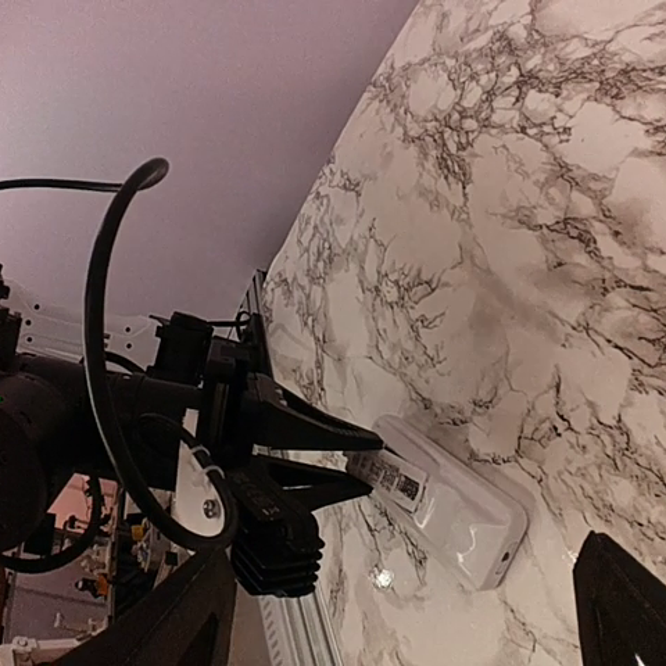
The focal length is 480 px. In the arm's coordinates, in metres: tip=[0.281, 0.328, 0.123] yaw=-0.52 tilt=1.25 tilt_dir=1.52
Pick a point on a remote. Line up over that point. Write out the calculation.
Remote: at (469, 516)
Going straight down, the gripper lands at: (644, 554)
Offset right in the picture ≈ -0.076 m
Offset up in the picture ≈ 0.029 m
Picture right, in the arm's axes = (cos(yaw), sin(yaw)) = (cos(-0.52), sin(-0.52)) = (0.868, -0.497)
Picture up, in the arm's axes = (-sin(yaw), cos(yaw)) = (0.497, 0.868)
Move = offset right × picture right + offset up × picture up = -0.076 × (0.868, -0.497) + 0.029 × (0.497, 0.868) = (-0.052, 0.063) m
Goal = tip + move = (0.281, 0.328) + (-0.052, 0.063) = (0.229, 0.391) m
Length of the move = √((-0.052)² + 0.063²) = 0.082 m
Lined up before moving (within 0.02 m)? 0.082 ≥ 0.02, so no
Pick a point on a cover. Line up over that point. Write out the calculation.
Cover: at (396, 480)
Going straight down, the gripper lands at: (644, 554)
Offset right in the picture ≈ -0.125 m
Offset up in the picture ≈ 0.056 m
Picture right, in the arm's axes = (cos(yaw), sin(yaw)) = (cos(-0.52), sin(-0.52)) = (0.868, -0.497)
Picture up, in the arm's axes = (-sin(yaw), cos(yaw)) = (0.497, 0.868)
Move = offset right × picture right + offset up × picture up = -0.125 × (0.868, -0.497) + 0.056 × (0.497, 0.868) = (-0.081, 0.111) m
Goal = tip + move = (0.281, 0.328) + (-0.081, 0.111) = (0.200, 0.439) m
Length of the move = √((-0.081)² + 0.111²) = 0.137 m
Lined up before moving (within 0.02 m)? 0.137 ≥ 0.02, so no
